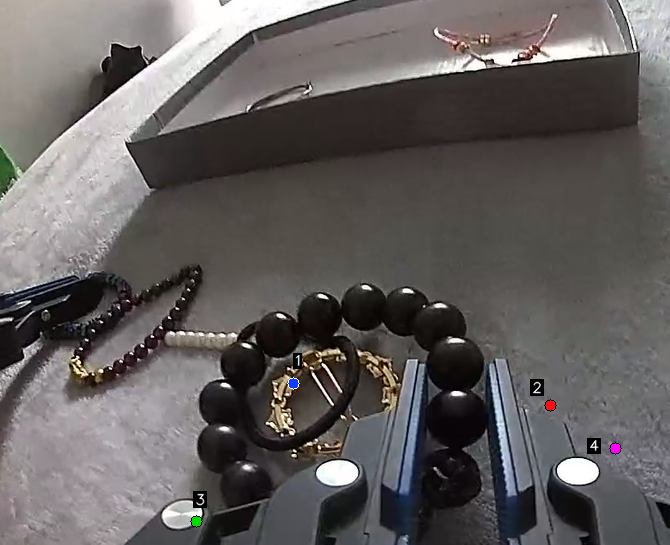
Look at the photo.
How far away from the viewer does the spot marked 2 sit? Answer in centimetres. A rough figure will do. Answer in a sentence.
It's roughly 12 centimetres from the lens.

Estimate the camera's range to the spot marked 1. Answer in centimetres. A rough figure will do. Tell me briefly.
About 15 centimetres.

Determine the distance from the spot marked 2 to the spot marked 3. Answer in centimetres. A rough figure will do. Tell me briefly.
9 centimetres

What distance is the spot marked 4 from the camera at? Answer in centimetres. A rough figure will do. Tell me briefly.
About 10 centimetres.

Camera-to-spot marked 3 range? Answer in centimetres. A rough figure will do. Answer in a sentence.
I'd say 7 centimetres.

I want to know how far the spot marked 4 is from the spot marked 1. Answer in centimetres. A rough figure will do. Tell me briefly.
Estimated: 9 centimetres.

